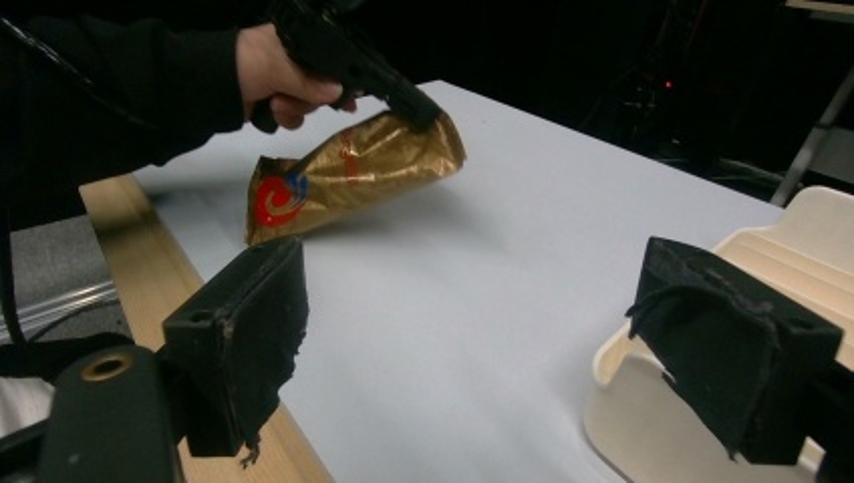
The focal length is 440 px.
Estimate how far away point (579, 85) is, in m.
1.728
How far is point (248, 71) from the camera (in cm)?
32.3
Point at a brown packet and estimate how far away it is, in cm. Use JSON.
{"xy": [377, 159], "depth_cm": 34.8}
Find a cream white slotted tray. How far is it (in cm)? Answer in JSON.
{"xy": [647, 433], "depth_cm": 18.9}
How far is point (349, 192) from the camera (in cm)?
34.6
